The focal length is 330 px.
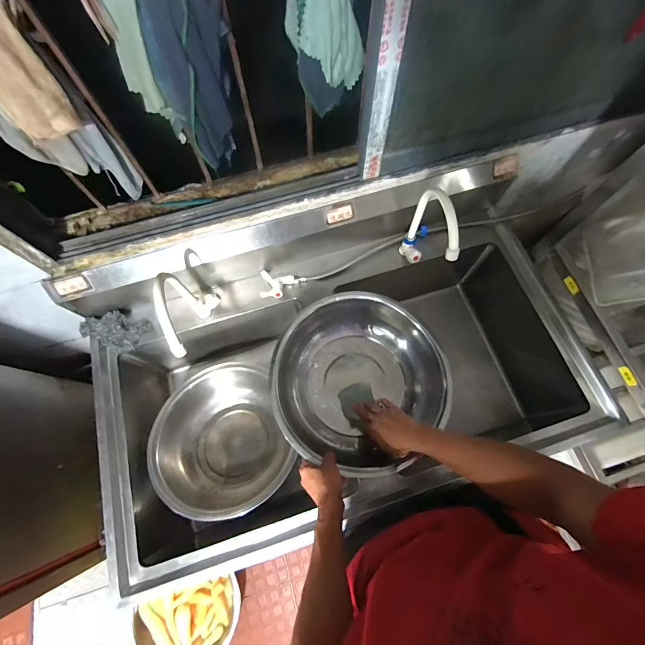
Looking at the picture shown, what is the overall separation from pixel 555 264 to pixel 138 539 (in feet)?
3.936

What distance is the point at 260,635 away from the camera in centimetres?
128.1

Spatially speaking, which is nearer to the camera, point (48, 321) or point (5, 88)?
point (5, 88)

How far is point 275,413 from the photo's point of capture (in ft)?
2.260

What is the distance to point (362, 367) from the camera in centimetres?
82.8

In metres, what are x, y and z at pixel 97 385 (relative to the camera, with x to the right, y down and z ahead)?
(-0.567, 0.159, 0.824)

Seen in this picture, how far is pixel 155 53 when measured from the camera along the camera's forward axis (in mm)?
513

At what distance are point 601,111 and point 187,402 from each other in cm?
131.9

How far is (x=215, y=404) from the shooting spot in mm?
923

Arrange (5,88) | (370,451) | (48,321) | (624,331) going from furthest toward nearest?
(624,331) → (48,321) → (370,451) → (5,88)

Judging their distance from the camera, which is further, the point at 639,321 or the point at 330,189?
the point at 639,321

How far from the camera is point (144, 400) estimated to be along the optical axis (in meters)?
1.024

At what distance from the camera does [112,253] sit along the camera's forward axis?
75.4 cm

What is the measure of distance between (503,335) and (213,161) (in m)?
0.937

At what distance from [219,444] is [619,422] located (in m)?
1.033

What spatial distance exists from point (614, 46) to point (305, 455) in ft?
3.534

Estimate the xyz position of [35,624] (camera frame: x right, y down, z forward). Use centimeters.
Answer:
(-111.7, 117.4, 126.8)

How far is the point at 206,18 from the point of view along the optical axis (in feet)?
1.637

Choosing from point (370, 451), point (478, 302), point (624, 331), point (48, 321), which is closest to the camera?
point (370, 451)

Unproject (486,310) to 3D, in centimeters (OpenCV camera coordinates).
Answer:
(53.6, -3.8, 106.7)

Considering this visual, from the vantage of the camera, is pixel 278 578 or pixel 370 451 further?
pixel 278 578

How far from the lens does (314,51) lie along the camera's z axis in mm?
575

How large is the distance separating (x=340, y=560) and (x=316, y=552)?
0.153 feet
